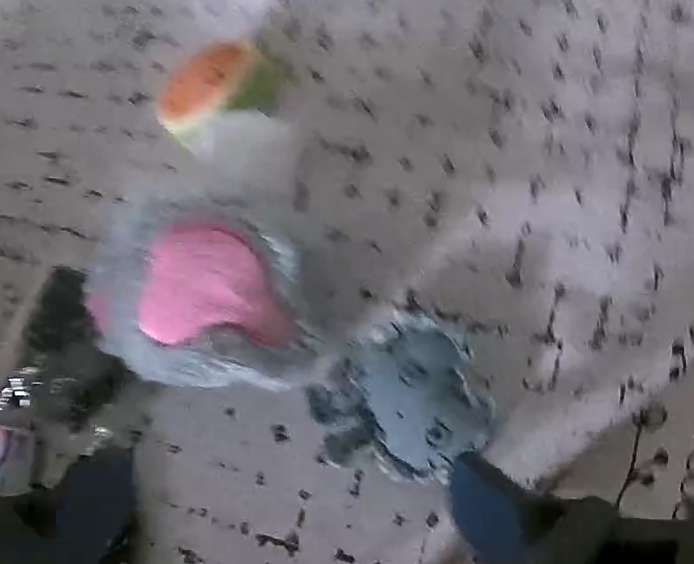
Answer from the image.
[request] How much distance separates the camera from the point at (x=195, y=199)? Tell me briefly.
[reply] Somewhere near 22.1 cm.
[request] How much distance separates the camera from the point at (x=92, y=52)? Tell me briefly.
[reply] Somewhere near 35.7 cm.
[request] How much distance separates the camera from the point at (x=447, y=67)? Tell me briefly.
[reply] Somewhere near 29.3 cm.
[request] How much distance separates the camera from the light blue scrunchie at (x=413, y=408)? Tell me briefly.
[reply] Somewhere near 23.5 cm.
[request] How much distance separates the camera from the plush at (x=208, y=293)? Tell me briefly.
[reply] Somewhere near 20.7 cm.
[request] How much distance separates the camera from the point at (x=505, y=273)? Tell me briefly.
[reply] Somewhere near 26.2 cm.
